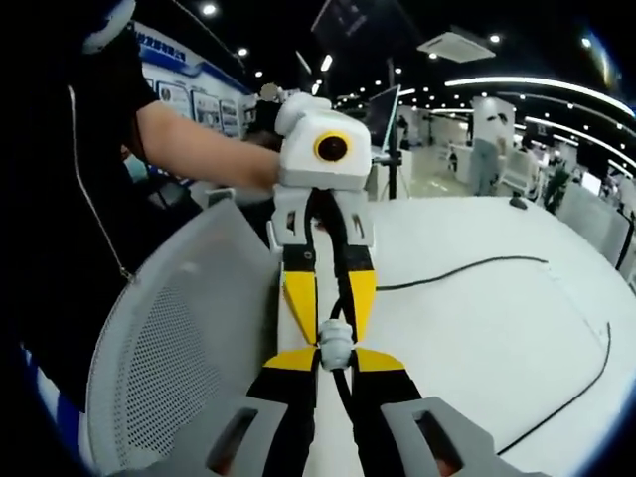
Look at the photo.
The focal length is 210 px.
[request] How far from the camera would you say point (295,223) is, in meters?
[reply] roughly 0.159 m
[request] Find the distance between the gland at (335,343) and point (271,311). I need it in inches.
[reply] roughly 9.2 in
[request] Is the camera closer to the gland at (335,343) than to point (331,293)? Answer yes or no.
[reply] yes
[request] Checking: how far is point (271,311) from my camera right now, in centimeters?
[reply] roughly 32.0 cm
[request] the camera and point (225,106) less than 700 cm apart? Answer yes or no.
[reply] yes
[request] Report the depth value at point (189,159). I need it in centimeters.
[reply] roughly 22.9 cm
